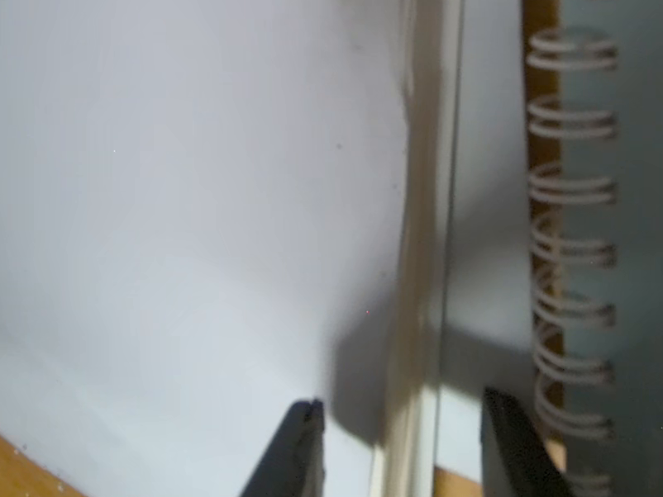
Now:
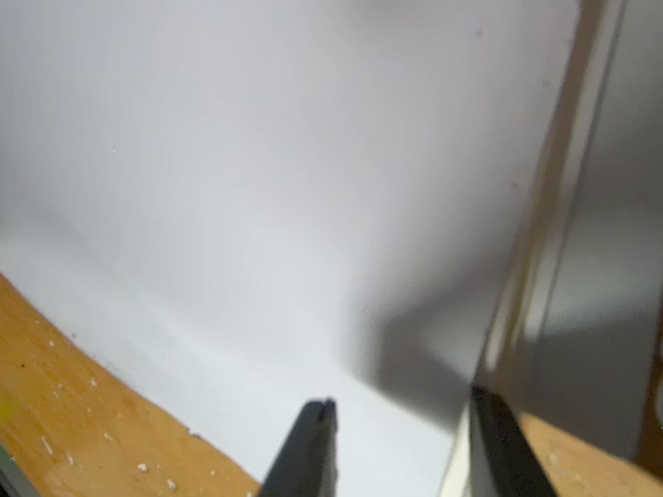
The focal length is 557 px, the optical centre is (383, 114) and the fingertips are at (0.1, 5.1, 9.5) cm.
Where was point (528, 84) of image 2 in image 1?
[381, 187]
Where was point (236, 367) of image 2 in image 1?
[185, 454]
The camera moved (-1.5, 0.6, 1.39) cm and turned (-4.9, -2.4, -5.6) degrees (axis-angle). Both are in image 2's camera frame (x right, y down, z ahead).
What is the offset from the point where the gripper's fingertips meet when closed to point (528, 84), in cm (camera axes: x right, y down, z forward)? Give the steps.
Match in image 1: (381, 187)
Lens distortion: small
Without the rotation = (381, 187) rotated by (4.9, 2.4, 5.6) degrees = (399, 140)
Parallax in x = 399 − 528 = -129 px
Pixels from centre = 399 − 383 = 16 px
Depth = (focal length × move right − pixels from centre × move ahead) ÷ parallax = (557 × (-1.5) − 16 × 1.39) ÷ (-129) = (-835.5 − 22.24) ÷ (-129) = -857.74 ÷ (-129) = 6.6 cm
Right of the camera = (x − centre x) × depth ÷ focal length = (528 − 383) × 6.6 ÷ 557 = 1.7 cm
Down from the camera = (y − centre y) × depth ÷ focal length = (84 − 114) × 6.6 ÷ 557 = -0.4 cm
From the fingertips = (right, down, depth) − fingertips = (1.7, -0.4, 6.6) − (0.1, 5.1, 9.5) = (1.6, -5.5, -2.9) cm
Is that point where the fingertips would close? no
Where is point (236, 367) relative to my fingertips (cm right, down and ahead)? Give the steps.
Match in image 1: (185, 454)
Lens distortion: small
Without the rotation = (185, 454) rotated by (4.9, 2.4, 5.6) degrees = (191, 369)
Parallax in x = 191 − 236 = -45 px
Pixels from centre = 191 − 383 = -192 px
Depth = (focal length × move right − pixels from centre × move ahead) ÷ parallax = (557 × (-1.5) − (-192) × 1.39) ÷ (-45) = (-835.5 − (-266.88)) ÷ (-45) = -568.62 ÷ (-45) = 12.6 cm
Right of the camera ≈ -3.3 cm
Down from the camera ≈ 5.4 cm
From the fingertips = (right, down, depth) − fingertips = (-3.3, 5.4, 12.6) − (0.1, 5.1, 9.5) = (-3.4, 0.3, 3.1) cm
Is that point where the fingertips would close? no
